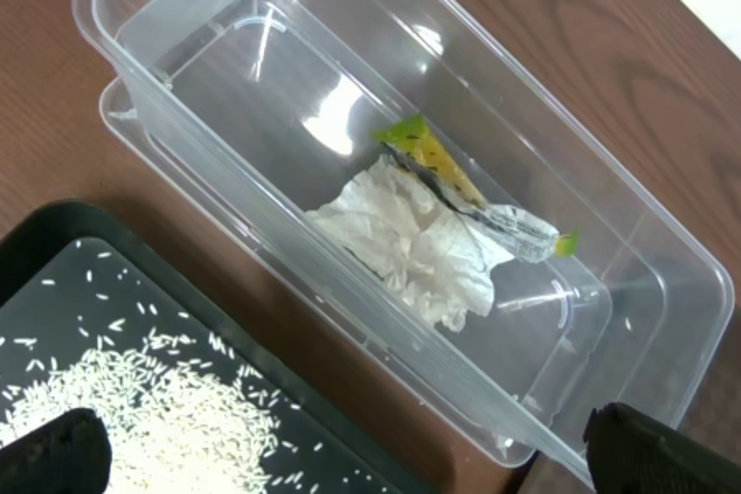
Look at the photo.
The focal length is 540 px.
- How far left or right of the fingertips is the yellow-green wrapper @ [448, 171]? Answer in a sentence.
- It's 6.2 cm right.
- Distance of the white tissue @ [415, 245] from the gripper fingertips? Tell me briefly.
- Close to 20.8 cm.
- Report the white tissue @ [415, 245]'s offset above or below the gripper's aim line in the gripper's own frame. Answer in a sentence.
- It's 5.8 cm down in the gripper's frame.
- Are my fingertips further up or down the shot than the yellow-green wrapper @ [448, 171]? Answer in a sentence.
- In the shot, the fingertips appear further down.
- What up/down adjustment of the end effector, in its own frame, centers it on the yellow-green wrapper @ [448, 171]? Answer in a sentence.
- The gripper should go 2.8 cm down.
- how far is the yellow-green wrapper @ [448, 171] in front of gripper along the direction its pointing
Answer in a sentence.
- The yellow-green wrapper @ [448, 171] is 23.4 cm ahead.
